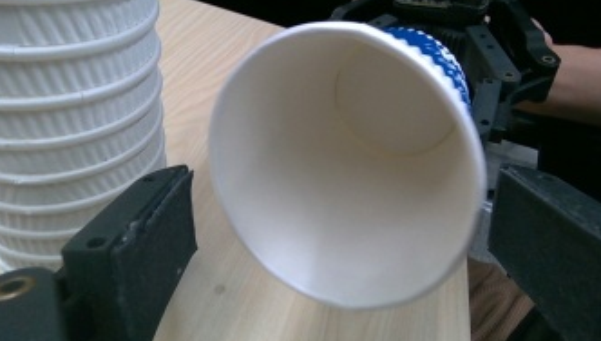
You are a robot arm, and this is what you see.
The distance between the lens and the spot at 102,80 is 12 centimeters.
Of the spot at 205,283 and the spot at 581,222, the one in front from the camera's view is the spot at 581,222.
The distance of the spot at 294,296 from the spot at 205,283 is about 5 centimeters.
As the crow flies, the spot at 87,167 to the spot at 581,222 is 14 centimeters.
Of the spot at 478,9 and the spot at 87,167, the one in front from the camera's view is the spot at 87,167.
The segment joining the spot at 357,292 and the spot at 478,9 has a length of 16 centimeters.
